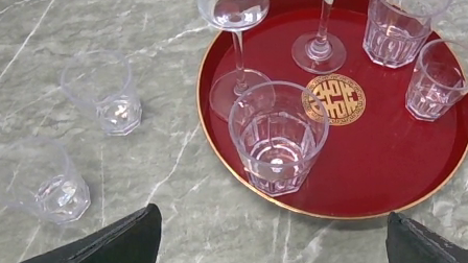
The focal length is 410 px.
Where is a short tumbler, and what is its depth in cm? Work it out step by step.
Location: (277, 121)
Endpoints: (250, 181), (298, 85)
Span in the image = √((298 - 250)² + (181 - 85)²) = 107 px
Physical span ≈ 10.2 cm
Depth = focal length · physical span / span in the image = 410 · 10.2 / 107 = 39.1 cm
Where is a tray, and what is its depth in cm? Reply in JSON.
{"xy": [384, 160], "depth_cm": 43.4}
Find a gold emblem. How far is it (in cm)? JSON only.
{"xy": [340, 94], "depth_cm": 46.7}
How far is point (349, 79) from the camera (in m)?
0.476
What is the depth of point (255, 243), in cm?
39.2
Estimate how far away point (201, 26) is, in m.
0.505
